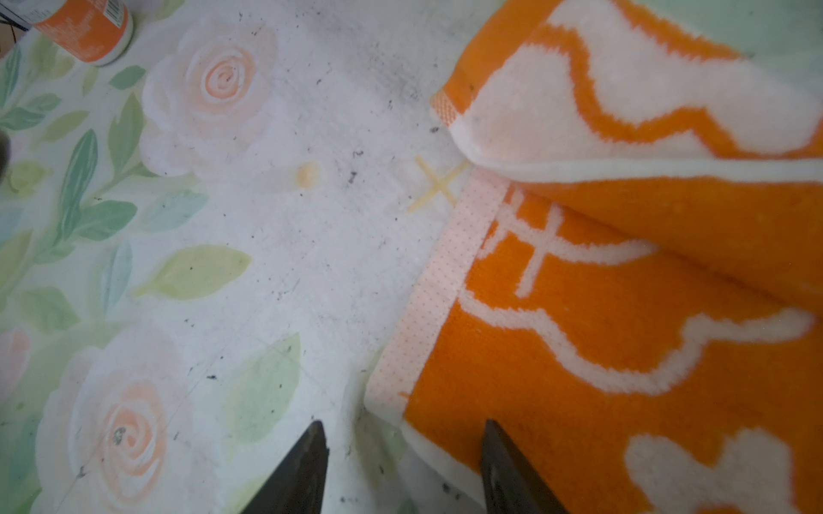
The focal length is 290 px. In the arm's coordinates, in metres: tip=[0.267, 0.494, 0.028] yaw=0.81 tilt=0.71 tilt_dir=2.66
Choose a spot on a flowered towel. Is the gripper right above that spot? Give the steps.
Flowered towel: pixel (615, 304)
Where the gripper would land: (408, 425)
Offset right in the picture ~ 0.073 m
Offset up in the picture ~ 0.039 m
Picture right, in the arm's axes = (cos(yaw), sin(yaw)) = (cos(0.81), sin(0.81)) = (0.689, 0.724)
Picture up, in the arm's axes = (-sin(yaw), cos(yaw)) = (-0.724, 0.689)
Move = offset right * picture right + offset up * picture up = 0.073 * (0.689, 0.724) + 0.039 * (-0.724, 0.689) = (0.022, 0.080) m
Target = tip + move = (0.267, 0.494) + (0.022, 0.080) = (0.289, 0.574) m
Length of the move = sqrt(0.022**2 + 0.080**2) = 0.083 m
Lined up (within 0.02 m)? 0.083 >= 0.02, so no
